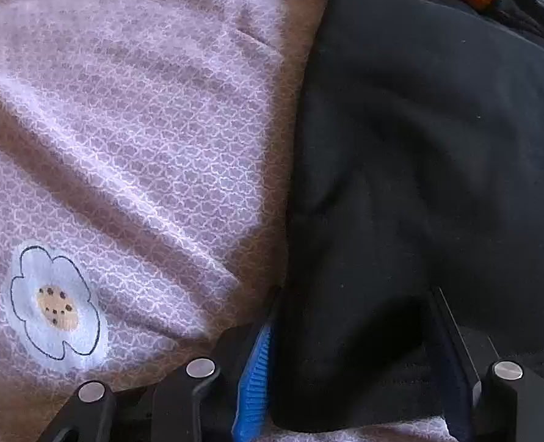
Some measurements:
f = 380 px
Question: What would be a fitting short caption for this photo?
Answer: Dark material on a flowered pink cloth

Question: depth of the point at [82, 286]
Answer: 0.097m

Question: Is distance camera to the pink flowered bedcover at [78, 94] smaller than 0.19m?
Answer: Yes

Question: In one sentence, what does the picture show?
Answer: It shows a robot-style gripper at a piece of dark material resting on a creased, pink patterned cloth.

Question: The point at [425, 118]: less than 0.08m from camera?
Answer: No

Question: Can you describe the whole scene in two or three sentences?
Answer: A piece of dark, nearly black material lies on a pinkish patterned cloth that has a pale flower on it. The cloth is creased, and the dark material covers much of the right side. Black gripper parts with silver screws reach in from the bottom, with a strip of blue on the left one.

